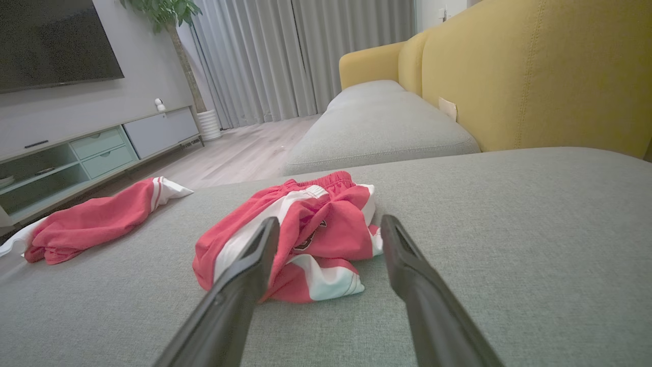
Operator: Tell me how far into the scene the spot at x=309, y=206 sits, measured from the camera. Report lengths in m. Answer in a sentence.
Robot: The spot at x=309, y=206 is at a depth of 0.224 m.
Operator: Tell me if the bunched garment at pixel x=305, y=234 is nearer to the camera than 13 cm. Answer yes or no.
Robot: no
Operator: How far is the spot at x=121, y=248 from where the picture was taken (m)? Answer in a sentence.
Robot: The range from the camera to the spot at x=121, y=248 is 0.358 m.
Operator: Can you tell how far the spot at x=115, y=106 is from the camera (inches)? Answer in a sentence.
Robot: The spot at x=115, y=106 appears at a camera distance of 94.9 in.
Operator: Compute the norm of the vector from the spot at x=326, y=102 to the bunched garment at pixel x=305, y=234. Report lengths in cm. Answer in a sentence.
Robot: The direct distance between the spot at x=326, y=102 and the bunched garment at pixel x=305, y=234 works out to 385.8 cm.
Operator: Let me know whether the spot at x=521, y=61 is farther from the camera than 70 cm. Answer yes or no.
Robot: no
